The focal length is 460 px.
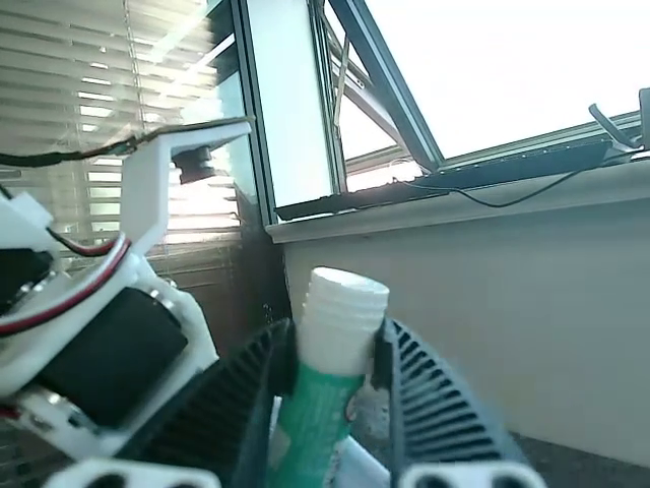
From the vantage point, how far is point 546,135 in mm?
784

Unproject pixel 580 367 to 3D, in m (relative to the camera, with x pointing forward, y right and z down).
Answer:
(0.457, 0.241, 0.122)

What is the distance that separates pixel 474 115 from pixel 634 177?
528 mm

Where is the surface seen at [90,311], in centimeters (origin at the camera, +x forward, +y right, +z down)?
(13.2, -7.1, 1.9)

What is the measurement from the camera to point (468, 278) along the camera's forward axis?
20.98 inches

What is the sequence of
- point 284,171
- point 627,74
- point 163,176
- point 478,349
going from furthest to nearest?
point 284,171 → point 627,74 → point 478,349 → point 163,176

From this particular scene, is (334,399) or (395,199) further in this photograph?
(395,199)

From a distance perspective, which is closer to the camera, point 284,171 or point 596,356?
point 596,356

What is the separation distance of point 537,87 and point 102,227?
2.331 feet

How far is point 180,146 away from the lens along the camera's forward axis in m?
0.162

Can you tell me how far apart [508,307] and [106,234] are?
52.5cm

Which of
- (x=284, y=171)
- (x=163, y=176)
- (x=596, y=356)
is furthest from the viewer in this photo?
(x=284, y=171)

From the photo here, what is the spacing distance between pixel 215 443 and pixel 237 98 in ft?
2.529

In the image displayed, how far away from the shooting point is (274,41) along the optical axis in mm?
835

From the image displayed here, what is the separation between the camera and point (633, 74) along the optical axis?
2.188ft

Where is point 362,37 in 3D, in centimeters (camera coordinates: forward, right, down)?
(92.7, 4.9, -41.8)

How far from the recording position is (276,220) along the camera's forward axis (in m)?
0.786

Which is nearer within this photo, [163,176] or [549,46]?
[163,176]

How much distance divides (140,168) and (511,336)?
0.452 m

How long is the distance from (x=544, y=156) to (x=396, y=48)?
63.4 cm

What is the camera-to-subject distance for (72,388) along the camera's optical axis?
5.04 inches

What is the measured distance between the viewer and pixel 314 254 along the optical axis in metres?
0.739

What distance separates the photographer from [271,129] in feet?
2.681
